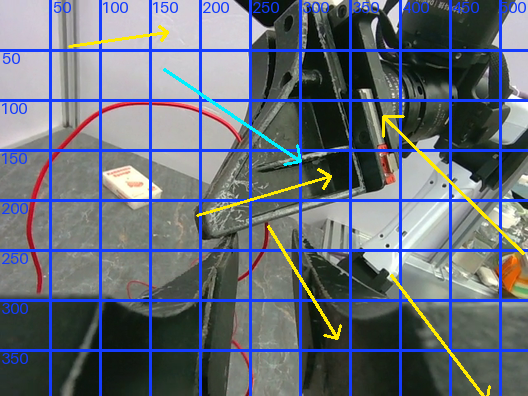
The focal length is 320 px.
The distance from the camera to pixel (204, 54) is 703 millimeters.
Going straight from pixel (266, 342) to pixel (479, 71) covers 443 millimeters.
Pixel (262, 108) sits 154 millimeters from the camera.
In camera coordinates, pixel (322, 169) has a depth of 163 millimeters.
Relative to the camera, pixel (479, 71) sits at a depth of 228 millimeters.
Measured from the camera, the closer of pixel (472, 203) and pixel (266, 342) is pixel (266, 342).
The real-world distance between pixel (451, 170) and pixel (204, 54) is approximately 544 millimeters.
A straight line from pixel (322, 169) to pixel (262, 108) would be 42 millimeters long.
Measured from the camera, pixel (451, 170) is 469 millimeters away.
